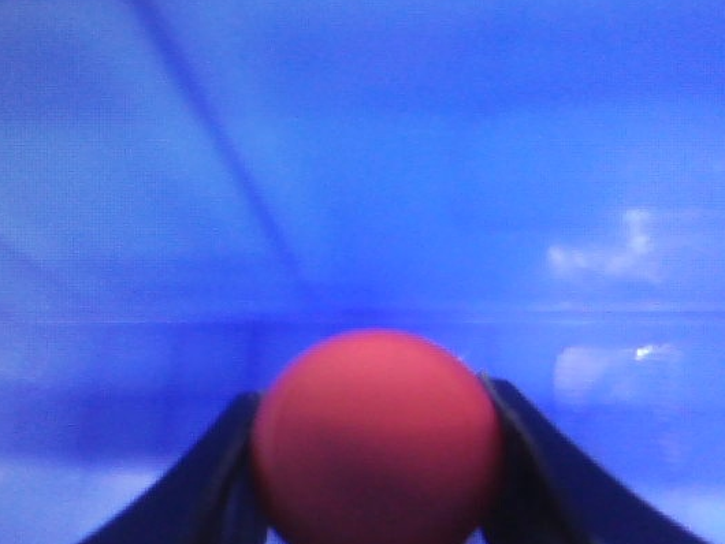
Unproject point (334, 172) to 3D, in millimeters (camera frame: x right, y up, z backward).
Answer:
(-5, 17, -116)

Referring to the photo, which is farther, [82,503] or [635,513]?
[82,503]

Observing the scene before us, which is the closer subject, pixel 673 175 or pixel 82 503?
pixel 673 175

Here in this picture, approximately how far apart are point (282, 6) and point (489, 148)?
0.132ft

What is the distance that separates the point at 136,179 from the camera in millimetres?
123

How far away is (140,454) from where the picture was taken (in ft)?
0.583

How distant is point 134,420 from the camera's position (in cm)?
18.2

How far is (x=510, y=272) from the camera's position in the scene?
0.150 m

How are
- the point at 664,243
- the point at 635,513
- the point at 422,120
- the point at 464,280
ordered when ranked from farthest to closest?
the point at 464,280, the point at 664,243, the point at 422,120, the point at 635,513

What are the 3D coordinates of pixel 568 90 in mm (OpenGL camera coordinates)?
(28, 25, -91)

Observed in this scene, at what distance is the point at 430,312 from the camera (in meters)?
0.177

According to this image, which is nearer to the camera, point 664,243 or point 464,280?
point 664,243

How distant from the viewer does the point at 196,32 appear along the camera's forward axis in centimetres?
8.7

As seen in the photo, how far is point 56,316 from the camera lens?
194 millimetres

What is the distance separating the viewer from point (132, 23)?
87mm

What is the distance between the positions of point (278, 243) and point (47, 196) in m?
0.046

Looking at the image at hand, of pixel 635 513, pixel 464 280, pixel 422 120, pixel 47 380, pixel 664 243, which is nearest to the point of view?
pixel 635 513

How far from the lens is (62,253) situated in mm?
156

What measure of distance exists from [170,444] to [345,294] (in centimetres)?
6.1

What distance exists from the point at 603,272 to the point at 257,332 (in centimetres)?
9.2

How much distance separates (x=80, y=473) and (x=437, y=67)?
0.478 ft

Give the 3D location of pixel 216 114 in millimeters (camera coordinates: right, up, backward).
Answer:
(-22, 24, -103)
